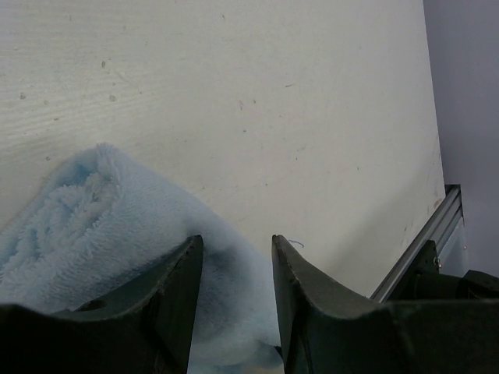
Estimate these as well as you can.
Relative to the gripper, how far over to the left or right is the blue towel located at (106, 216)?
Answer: Left 58 millimeters
